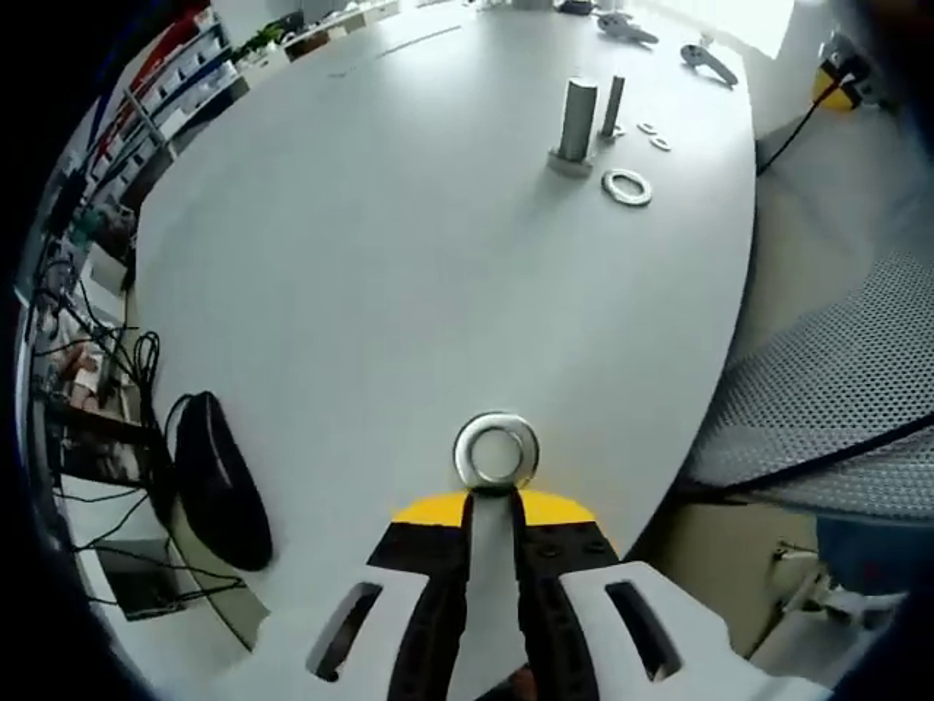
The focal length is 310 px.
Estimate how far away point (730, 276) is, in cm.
14.8
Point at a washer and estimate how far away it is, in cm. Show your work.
Location: (514, 427)
Opposite edges: (454, 451), (537, 451)
Apparent size = 537 - 454 = 83 px
True size ≈ 3.7 cm
Depth = focal length · true size / apparent size = 310 · 3.7 / 83 = 13.8 cm
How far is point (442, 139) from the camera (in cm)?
19.7
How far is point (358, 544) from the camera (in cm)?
12.3
